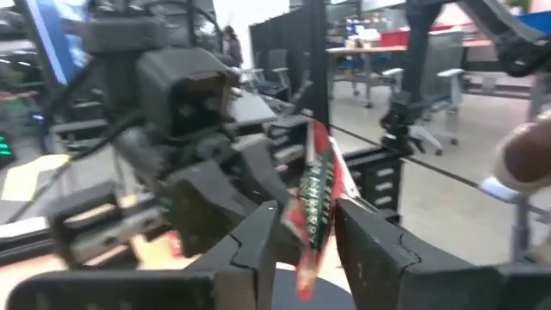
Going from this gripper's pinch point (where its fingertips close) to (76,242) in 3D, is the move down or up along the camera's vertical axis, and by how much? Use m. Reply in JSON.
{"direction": "down", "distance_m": 0.021}

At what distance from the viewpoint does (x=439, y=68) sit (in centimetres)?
297.5

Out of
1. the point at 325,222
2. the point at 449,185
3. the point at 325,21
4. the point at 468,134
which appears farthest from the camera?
the point at 468,134

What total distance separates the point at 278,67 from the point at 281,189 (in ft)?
13.041

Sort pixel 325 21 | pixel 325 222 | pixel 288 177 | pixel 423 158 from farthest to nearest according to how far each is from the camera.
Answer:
pixel 423 158 → pixel 325 21 → pixel 288 177 → pixel 325 222

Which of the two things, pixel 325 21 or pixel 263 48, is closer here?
pixel 325 21

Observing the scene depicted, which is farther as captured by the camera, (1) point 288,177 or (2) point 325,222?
(1) point 288,177

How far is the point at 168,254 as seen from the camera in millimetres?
476

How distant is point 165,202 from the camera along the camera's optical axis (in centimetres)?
16.2

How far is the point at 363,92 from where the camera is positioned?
4.729m

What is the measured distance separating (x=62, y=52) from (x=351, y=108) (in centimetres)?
393.9

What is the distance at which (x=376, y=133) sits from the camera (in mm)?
3214

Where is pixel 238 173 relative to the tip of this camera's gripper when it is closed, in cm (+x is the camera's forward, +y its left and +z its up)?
(7.9, 3.7, 0.8)

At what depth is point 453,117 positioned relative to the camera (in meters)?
3.465

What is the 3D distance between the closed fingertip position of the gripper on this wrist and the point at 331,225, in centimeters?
1.3

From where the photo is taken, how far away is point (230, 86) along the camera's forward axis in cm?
18.6

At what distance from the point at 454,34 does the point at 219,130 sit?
11.507 ft

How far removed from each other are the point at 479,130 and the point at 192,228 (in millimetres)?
3701

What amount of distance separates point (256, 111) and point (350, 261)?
1.102 metres

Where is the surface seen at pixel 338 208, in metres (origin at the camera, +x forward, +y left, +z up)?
(0.099, -0.022, -0.018)

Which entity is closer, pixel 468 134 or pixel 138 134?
pixel 138 134

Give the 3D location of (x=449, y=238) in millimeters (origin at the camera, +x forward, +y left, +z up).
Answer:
(1574, -980, -458)

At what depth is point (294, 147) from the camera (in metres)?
0.238

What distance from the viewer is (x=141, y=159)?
0.194 metres

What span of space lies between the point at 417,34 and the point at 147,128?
0.665m

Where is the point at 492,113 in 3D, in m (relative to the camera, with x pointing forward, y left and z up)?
(3.539, -2.749, 0.570)

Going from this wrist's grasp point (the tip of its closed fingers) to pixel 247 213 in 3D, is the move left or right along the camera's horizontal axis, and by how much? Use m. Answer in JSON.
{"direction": "left", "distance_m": 0.026}
